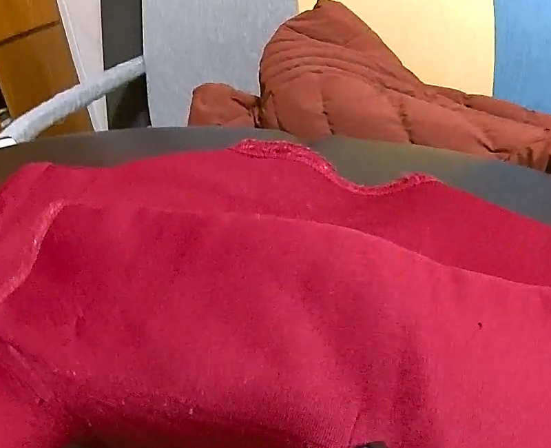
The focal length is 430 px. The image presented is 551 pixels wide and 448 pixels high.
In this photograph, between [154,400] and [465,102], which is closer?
[154,400]

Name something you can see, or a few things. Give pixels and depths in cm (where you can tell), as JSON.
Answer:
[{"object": "red sweater", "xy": [293, 334], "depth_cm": 13.4}, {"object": "rust-coloured quilted jacket", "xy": [431, 98]}]

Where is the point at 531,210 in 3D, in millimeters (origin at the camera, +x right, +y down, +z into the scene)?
(172, -20, 250)

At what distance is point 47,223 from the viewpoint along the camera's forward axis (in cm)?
19.7

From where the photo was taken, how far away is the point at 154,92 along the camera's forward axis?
3.165 ft

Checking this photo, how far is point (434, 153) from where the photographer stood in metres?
0.32

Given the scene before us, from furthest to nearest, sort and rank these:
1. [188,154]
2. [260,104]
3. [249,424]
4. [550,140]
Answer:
[260,104]
[550,140]
[188,154]
[249,424]

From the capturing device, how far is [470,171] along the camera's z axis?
29.5cm

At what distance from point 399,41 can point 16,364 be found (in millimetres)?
819

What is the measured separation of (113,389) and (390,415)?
8.9 centimetres

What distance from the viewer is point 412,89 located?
1.971ft

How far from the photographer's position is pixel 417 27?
72.7cm

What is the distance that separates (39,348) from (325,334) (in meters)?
0.11

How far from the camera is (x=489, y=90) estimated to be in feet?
2.37

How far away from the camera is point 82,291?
16.4cm

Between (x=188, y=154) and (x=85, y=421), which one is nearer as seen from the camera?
(x=85, y=421)

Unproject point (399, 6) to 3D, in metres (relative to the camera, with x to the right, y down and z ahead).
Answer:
(0.244, -0.433, 0.724)

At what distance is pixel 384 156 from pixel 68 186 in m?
0.23
